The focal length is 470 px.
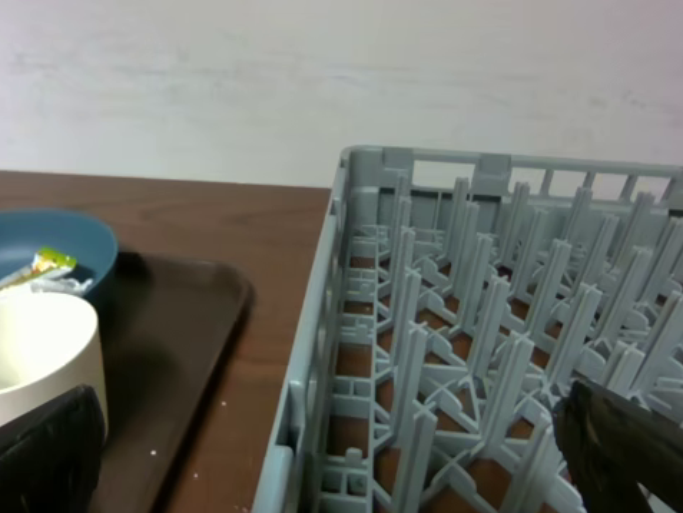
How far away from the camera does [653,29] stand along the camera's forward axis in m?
0.503

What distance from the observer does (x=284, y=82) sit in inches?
21.43

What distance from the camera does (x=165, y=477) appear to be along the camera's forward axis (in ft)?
0.832

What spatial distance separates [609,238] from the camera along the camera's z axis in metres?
0.406

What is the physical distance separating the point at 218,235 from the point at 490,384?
0.312 m

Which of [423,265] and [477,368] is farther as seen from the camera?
[423,265]

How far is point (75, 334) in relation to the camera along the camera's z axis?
24.9 cm

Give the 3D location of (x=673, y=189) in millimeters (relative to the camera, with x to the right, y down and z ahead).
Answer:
(311, -62, 444)

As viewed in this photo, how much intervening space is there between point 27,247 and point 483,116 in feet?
1.643

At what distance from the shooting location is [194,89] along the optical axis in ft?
1.812

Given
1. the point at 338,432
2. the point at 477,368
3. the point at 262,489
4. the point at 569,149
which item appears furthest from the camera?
the point at 569,149

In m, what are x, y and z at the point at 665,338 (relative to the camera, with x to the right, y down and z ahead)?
(0.199, 0.051, 0.291)

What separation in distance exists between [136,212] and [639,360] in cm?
49.6

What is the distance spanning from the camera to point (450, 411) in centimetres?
29.6

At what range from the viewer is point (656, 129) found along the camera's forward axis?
555mm

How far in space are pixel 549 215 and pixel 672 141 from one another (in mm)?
248

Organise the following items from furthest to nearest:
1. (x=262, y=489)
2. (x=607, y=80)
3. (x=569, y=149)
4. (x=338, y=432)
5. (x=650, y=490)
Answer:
(x=569, y=149)
(x=607, y=80)
(x=338, y=432)
(x=262, y=489)
(x=650, y=490)

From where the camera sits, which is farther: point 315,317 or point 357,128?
point 357,128

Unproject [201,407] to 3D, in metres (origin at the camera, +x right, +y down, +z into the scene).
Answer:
(-0.092, 0.099, 0.302)

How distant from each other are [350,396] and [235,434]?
7.5cm

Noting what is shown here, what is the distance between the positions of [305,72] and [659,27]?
1.254 ft

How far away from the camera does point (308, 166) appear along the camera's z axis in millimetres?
597
